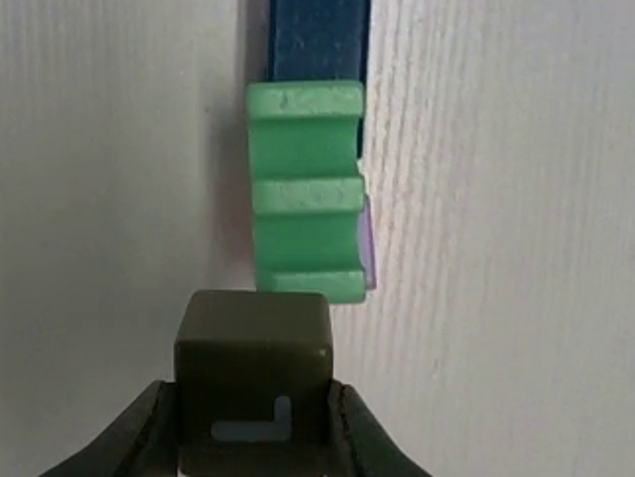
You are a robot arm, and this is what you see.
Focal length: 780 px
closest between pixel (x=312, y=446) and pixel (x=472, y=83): Pixel (x=312, y=446).
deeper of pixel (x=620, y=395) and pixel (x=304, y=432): Pixel (x=620, y=395).
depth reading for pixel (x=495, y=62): 28.3 cm.
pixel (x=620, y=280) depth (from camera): 29.9 cm.
